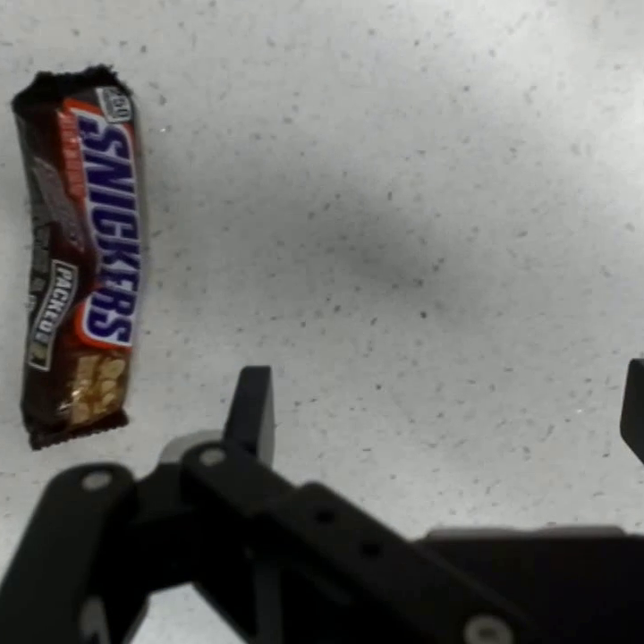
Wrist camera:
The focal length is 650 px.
To bring the Snickers at column 83, row 260 to the middle of the view, should the image content be dragged right or left?
Answer: right
With x growing to the right, is centre_x minus the Snickers at column 83, row 260's x greater than zero?
Answer: yes
